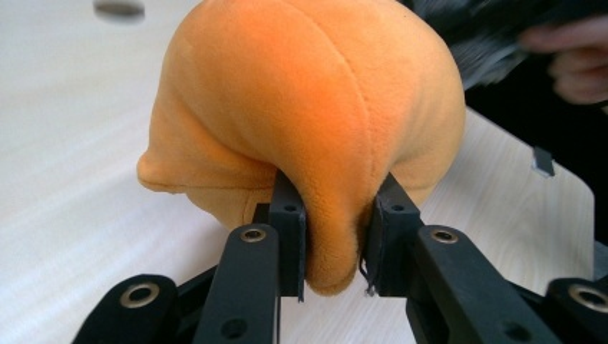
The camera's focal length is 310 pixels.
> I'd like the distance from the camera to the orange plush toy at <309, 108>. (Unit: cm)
7.3
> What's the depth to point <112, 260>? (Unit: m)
0.172
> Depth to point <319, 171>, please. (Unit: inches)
3.1
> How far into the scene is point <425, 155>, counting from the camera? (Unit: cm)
10.7
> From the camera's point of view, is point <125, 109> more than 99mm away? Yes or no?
yes
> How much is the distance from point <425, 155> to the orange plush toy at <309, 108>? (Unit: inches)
2.1
